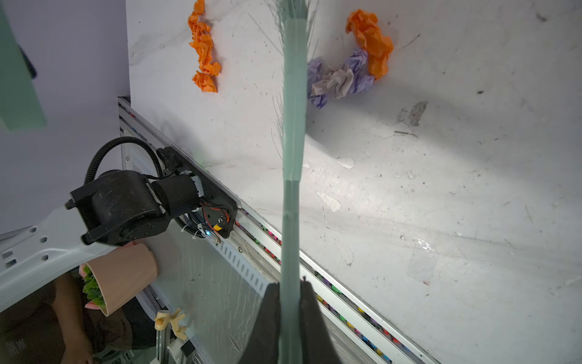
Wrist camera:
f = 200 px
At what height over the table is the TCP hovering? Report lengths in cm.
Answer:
13.8 cm
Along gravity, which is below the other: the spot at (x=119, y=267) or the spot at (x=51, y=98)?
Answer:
The spot at (x=119, y=267)
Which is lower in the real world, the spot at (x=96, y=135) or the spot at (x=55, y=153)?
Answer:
The spot at (x=96, y=135)
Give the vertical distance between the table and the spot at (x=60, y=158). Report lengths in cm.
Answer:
10.9 cm
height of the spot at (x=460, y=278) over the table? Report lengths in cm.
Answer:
0.0 cm
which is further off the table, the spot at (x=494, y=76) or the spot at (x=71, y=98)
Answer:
The spot at (x=71, y=98)
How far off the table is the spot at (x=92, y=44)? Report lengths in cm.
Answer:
3.5 cm
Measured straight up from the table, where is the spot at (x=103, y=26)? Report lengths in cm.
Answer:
1.6 cm
